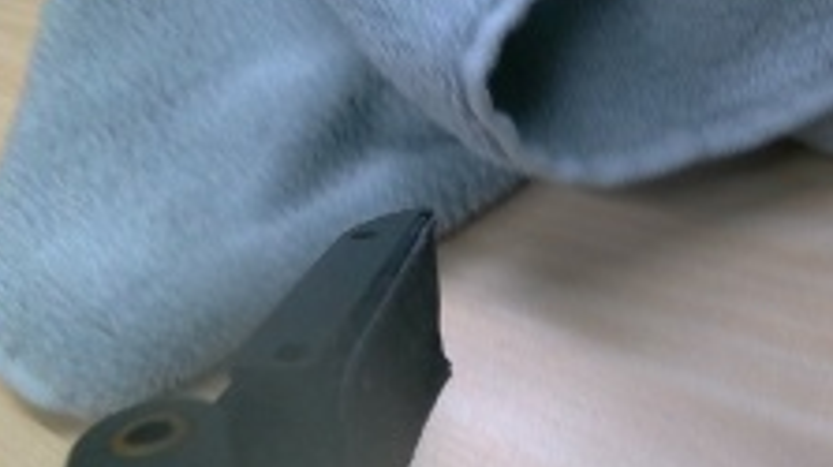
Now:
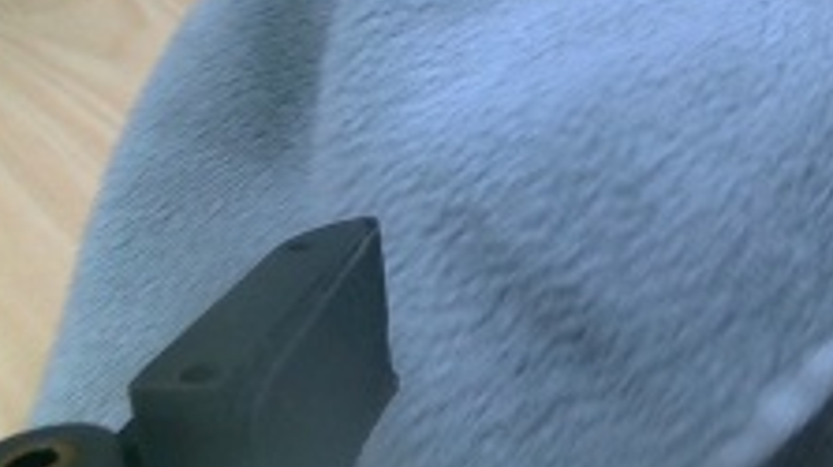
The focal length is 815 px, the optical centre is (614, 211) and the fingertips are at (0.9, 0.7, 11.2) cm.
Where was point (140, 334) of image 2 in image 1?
[106, 80]
